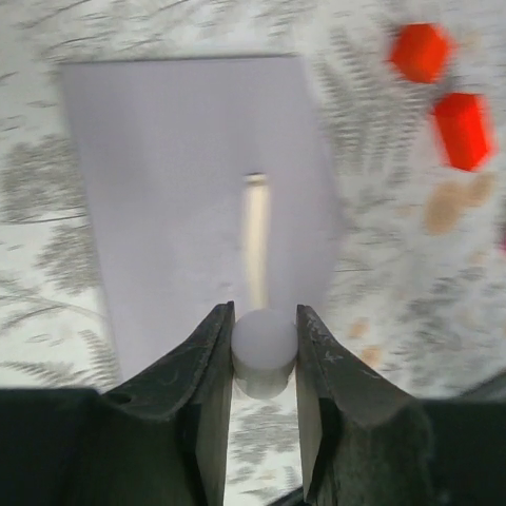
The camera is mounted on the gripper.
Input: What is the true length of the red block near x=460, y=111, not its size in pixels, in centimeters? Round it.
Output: Estimated 5 cm.
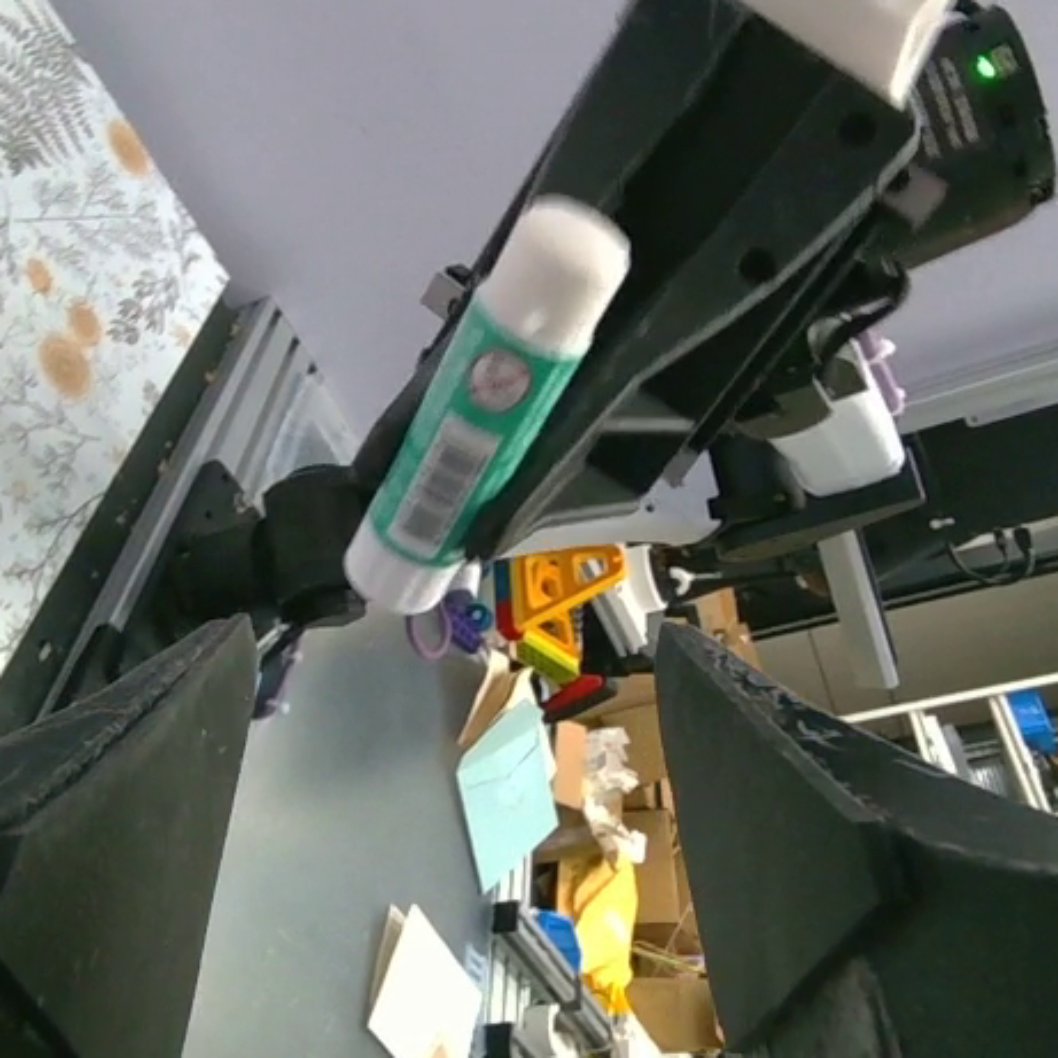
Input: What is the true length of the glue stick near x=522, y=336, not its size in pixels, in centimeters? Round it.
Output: Estimated 8 cm.
